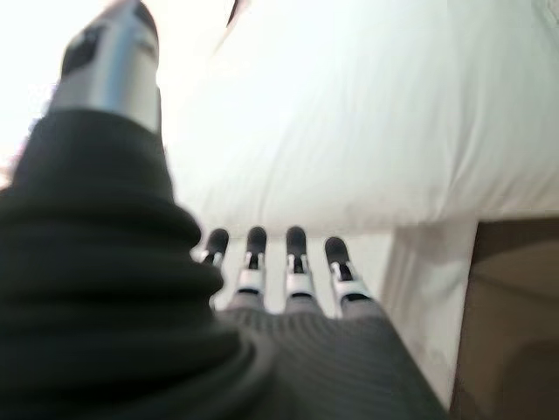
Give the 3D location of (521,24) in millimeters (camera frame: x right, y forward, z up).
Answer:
(310, 331, 201)

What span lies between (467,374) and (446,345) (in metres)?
0.039

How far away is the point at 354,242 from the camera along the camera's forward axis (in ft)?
1.323

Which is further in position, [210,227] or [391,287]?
[210,227]

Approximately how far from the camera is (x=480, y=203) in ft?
1.069

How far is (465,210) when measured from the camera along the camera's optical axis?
0.337 metres

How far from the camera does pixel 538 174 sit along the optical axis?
0.991ft

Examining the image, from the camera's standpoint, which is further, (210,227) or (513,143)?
(210,227)

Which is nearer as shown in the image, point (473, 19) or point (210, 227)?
point (473, 19)

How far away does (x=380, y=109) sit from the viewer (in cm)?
38.1

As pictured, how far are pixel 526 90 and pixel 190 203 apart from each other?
0.698 m

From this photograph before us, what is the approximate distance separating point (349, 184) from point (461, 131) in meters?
0.136

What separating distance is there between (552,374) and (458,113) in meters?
0.313

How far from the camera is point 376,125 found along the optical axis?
37.9 centimetres

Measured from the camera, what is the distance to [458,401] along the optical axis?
0.353 meters

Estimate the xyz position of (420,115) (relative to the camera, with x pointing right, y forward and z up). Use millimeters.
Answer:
(199, 346, 98)

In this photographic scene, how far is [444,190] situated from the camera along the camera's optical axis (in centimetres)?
32.7

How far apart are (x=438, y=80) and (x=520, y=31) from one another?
0.101m

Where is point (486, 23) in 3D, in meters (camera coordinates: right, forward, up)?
(0.274, 0.340, 0.208)

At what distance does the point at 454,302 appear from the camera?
1.274 feet

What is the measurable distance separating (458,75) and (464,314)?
0.315 m
